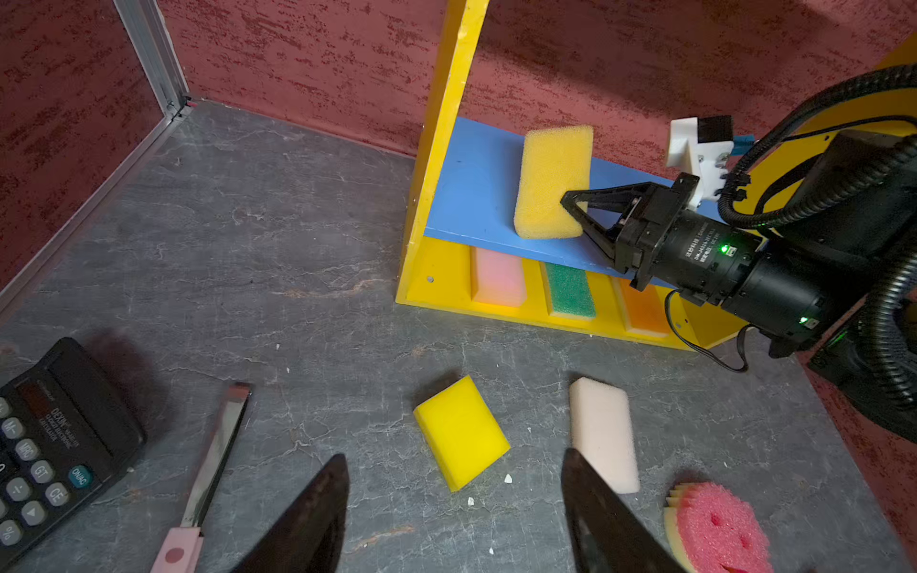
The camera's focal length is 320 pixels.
Q: How much space is there between your fingertips and the green sponge seen at (568,295) in centimetres? Just the number.
A: 42.1
Q: Estimate how far the small yellow sponge seen at (460,428) sits to the left or right of the gripper tips. Answer in centimetres. Just the number. Use signs: + is right.
A: +0.8
Q: The gripper needs to line up with the white sponge seen at (600,410); what side-to-side move does that take in centimetres? Just the number. Count right as positive.
A: +18.3
Q: Looking at this photo, what's the depth of the white sponge seen at (600,410) in centimetres? Just the number.
A: 40.0
